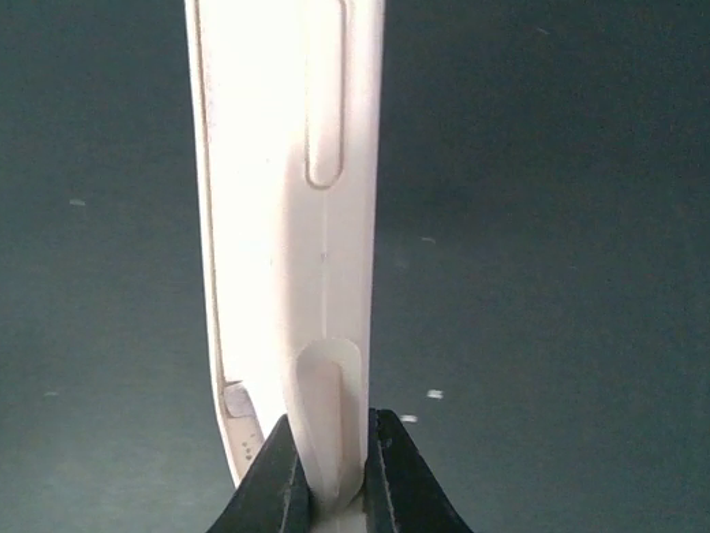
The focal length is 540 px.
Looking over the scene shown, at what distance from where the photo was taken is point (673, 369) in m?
0.201

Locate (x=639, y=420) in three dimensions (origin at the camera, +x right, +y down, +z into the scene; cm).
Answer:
(10.4, 5.6, 20.2)

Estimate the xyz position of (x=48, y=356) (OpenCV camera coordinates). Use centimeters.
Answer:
(-13.3, 3.9, 22.3)

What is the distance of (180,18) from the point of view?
21.1 centimetres

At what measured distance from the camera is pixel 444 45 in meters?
0.203

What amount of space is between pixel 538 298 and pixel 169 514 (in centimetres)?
17.3

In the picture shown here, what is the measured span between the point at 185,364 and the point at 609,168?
18.1cm

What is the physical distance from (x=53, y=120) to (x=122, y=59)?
0.040 m

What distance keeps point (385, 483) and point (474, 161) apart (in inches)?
6.18

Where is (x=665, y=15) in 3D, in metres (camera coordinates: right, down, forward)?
(0.111, -0.090, 0.195)

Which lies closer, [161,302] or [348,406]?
[348,406]

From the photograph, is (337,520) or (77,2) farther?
(77,2)

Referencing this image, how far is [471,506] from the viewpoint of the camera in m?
0.209

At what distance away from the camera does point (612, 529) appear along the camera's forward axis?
0.673 feet

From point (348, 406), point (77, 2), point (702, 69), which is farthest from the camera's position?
point (77, 2)

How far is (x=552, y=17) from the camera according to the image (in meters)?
0.199

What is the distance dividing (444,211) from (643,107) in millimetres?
80

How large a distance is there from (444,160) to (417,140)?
0.043 feet

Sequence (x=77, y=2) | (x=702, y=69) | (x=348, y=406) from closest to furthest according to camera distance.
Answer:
(x=348, y=406), (x=702, y=69), (x=77, y=2)

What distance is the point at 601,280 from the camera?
0.661 feet

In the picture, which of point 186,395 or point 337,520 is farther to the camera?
point 186,395

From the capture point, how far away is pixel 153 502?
0.221 m

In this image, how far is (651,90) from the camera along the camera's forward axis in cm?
19.7
